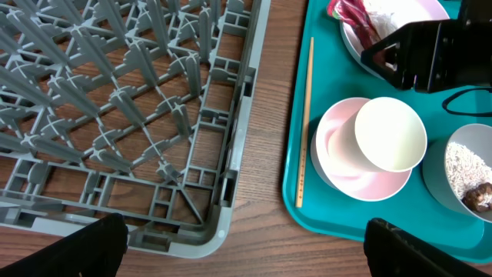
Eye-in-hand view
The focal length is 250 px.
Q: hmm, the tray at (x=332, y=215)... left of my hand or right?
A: right
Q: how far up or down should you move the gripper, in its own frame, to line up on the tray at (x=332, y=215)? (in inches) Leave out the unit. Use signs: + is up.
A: -6
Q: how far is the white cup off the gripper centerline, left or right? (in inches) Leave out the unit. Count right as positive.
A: +5
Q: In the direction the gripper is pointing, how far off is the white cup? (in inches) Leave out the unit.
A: 6
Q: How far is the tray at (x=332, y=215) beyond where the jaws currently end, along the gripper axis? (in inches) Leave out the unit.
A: 6
